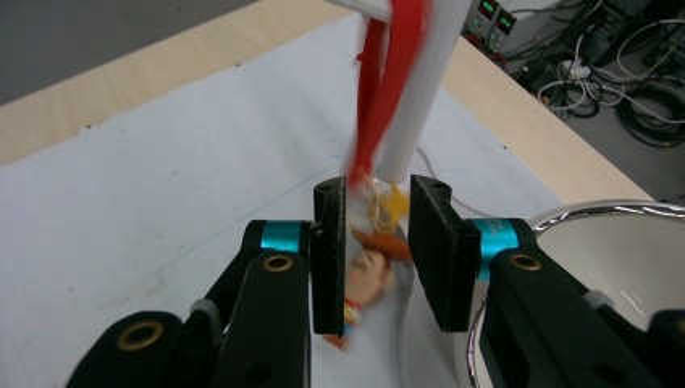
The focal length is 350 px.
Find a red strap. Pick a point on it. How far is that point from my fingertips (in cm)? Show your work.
Where the fingertips would meet: at (369, 214), depth ≈ 11.2 cm
Red strap: at (382, 86), depth ≈ 14.2 cm
Ahead = object depth − fingertip depth = 14.2 − 11.2 = 3.0 cm
Right of the fingertips ≈ 0.7 cm
Down from the fingertips ≈ -5.0 cm
Straight-line distance = √(ahead² + right² + down²) = √(3.0² + 0.7² + (-5.0)²) = 5.9 cm
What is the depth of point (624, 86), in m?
1.168
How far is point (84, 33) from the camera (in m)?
1.181
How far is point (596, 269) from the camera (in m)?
0.170
